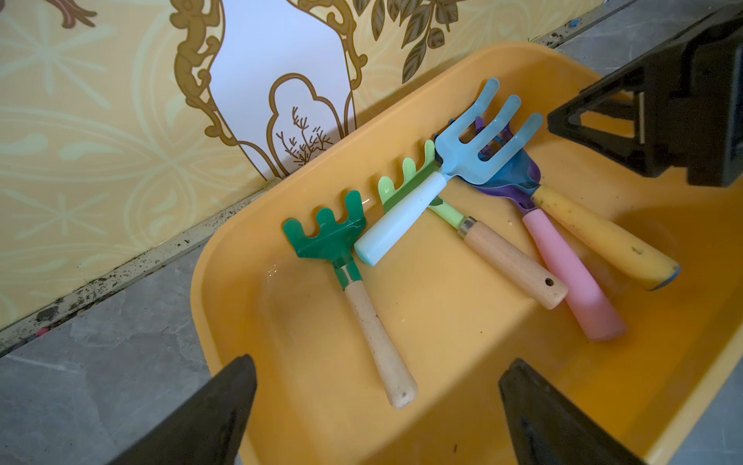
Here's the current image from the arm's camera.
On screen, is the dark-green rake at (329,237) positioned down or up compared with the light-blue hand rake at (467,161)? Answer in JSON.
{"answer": "down"}
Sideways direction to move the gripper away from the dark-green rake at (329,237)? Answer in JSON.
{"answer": "right"}
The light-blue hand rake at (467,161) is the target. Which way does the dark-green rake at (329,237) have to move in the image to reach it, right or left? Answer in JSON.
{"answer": "right"}
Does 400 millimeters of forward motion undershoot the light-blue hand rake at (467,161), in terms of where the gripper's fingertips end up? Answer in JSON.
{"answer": false}
